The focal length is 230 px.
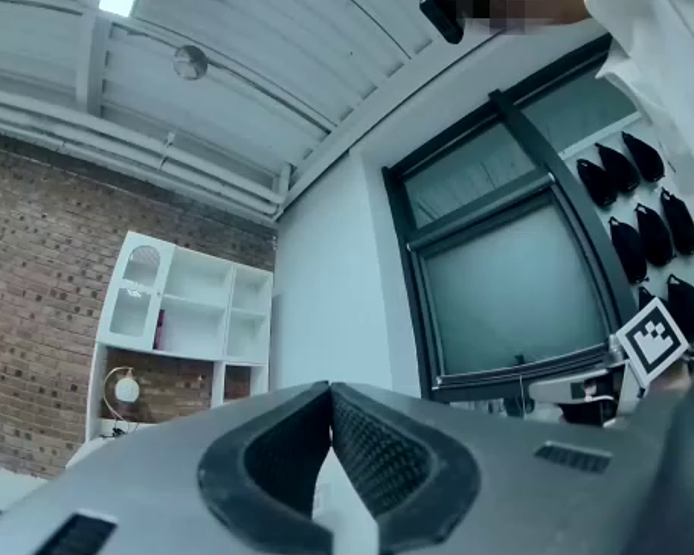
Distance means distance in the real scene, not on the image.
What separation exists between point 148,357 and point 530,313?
2174 mm

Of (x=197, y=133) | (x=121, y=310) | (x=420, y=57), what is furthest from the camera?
(x=197, y=133)

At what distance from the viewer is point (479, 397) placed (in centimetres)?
95.8

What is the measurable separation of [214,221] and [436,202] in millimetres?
1825

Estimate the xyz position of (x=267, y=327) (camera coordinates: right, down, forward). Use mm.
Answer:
(-556, 356, 1554)

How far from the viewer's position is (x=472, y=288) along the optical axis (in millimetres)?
1149

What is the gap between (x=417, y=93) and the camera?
1.219m

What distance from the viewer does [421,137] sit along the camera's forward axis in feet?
4.778

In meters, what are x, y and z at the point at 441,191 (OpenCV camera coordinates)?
(0.652, -0.581, 1.463)

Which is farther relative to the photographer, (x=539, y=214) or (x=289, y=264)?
(x=289, y=264)

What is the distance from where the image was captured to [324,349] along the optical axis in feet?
4.446

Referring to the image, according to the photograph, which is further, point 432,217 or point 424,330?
point 432,217

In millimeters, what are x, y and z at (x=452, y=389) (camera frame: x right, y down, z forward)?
(527, 560, 1052)

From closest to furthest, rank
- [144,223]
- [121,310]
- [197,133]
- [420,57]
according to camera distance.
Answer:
[121,310]
[420,57]
[144,223]
[197,133]

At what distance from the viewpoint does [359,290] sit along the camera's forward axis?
126.2 cm

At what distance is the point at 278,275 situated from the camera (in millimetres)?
2038

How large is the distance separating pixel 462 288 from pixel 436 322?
0.762 feet

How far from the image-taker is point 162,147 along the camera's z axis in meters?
1.179

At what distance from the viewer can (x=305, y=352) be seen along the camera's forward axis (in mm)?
1485

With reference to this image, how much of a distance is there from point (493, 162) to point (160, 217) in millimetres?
2422

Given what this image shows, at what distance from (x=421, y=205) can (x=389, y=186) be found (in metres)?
0.275

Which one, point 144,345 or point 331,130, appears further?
point 331,130

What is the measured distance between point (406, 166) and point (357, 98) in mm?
648
